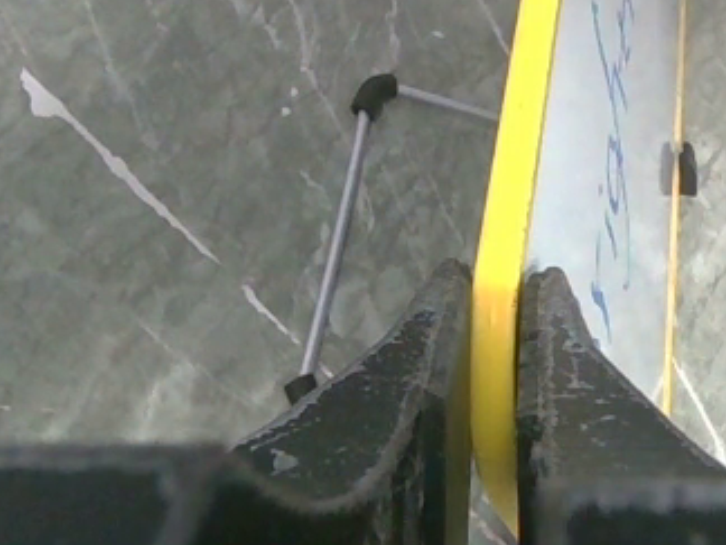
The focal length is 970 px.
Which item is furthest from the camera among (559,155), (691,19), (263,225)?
(691,19)

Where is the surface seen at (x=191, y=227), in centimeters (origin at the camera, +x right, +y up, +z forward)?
(-6.2, 1.8, 37.7)

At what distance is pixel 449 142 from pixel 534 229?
0.980 feet

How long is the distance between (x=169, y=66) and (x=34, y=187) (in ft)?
0.237

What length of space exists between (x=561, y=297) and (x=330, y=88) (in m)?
0.312

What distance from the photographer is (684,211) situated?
1.536ft

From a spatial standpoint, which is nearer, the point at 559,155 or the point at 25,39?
the point at 559,155

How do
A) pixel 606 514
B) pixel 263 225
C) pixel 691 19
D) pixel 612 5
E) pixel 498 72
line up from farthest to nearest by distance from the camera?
pixel 691 19 > pixel 498 72 > pixel 263 225 > pixel 612 5 > pixel 606 514

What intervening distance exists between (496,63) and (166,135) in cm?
16.4

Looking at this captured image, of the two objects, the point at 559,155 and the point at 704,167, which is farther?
the point at 704,167

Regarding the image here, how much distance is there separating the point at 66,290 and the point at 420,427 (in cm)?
28.7

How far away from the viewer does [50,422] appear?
0.338 metres

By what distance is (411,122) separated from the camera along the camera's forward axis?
42.9 cm

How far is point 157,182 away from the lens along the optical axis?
0.378 meters

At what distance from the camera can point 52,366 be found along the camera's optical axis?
0.344 m

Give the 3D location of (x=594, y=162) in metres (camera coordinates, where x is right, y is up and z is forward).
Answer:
(0.048, 0.022, 0.193)

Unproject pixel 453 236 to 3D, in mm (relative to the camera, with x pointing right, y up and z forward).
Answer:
(40, 16, 416)

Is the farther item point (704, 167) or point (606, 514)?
point (704, 167)

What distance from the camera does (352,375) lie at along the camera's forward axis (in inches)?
3.96

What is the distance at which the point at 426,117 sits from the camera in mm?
433

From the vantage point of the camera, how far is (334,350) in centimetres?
37.9

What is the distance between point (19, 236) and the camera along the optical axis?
0.355 metres
